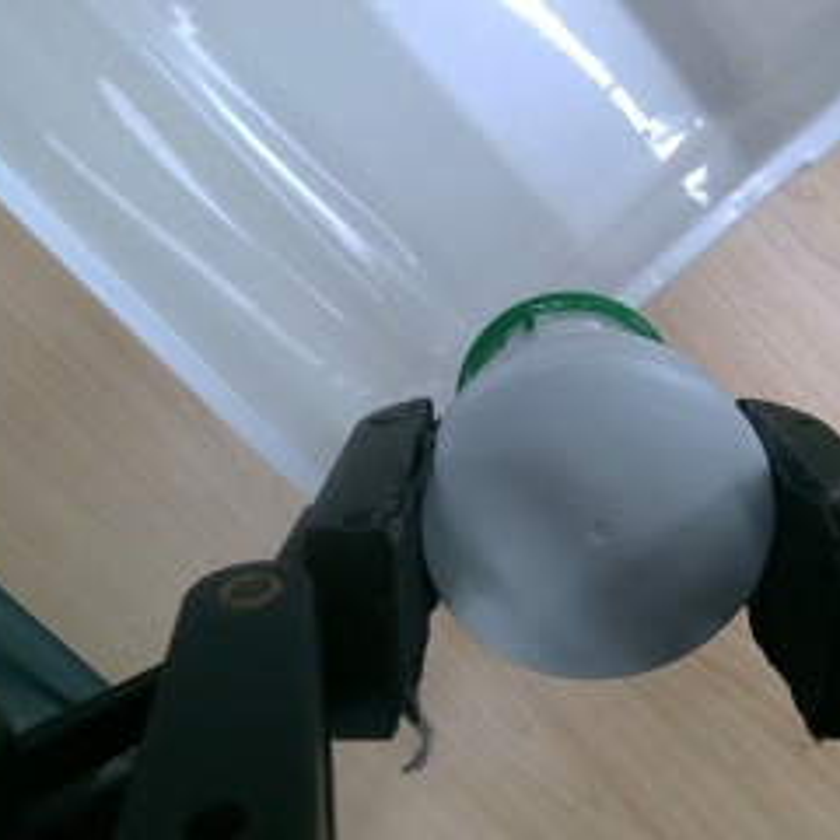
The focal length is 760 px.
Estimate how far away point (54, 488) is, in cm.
30.9
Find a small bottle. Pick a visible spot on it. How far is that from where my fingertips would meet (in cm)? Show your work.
Where the fingertips would meet: at (583, 463), depth ≈ 11.2 cm
Small bottle: at (600, 484), depth ≈ 8.4 cm
Forward = object depth - fingertip depth = 8.4 - 11.2 = -2.8 cm
Right of the fingertips ≈ 0.0 cm
Down from the fingertips ≈ 0.1 cm
Total distance = √(forward² + right² + down²) = √((-2.8)² + 0.0² + 0.1²) = 2.8 cm
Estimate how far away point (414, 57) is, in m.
0.261
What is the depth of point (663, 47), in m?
0.258
